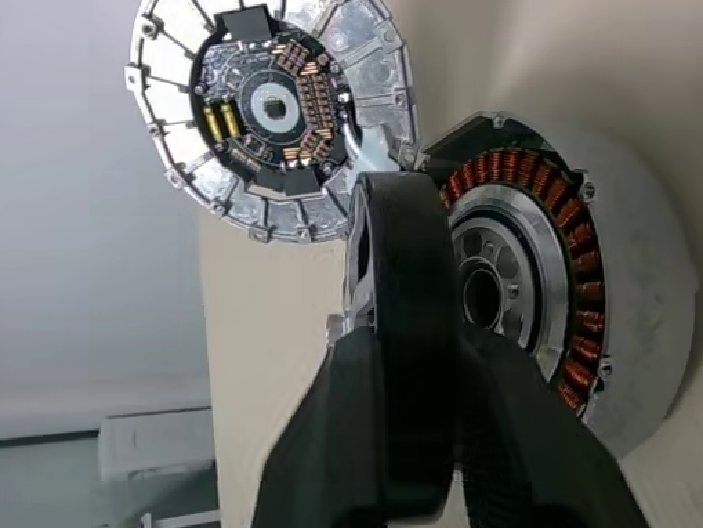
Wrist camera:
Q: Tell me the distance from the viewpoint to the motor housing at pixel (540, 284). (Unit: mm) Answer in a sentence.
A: I'd say 122 mm.
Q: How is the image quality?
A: The image is a little soft and grainy, but the main parts are clear.
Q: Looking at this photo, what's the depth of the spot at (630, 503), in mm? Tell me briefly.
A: 61 mm.
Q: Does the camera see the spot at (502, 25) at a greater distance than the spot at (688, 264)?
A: yes
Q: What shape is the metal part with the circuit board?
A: Round, like a disc
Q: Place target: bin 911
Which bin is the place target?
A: Bin 911
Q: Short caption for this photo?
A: Gripper beside an opened motor
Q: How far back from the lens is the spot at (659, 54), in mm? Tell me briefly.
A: Looks like 121 mm.
